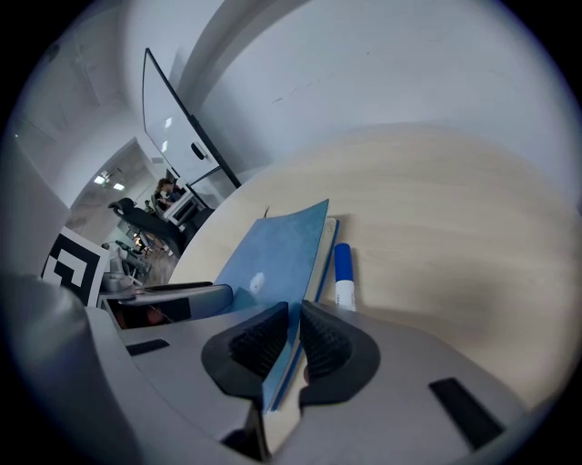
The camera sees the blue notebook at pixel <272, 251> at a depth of 15 cm.
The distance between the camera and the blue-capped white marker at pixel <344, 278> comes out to 12 cm.
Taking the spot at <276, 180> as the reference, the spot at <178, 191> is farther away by 165 cm.
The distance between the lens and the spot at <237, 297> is 14 cm.
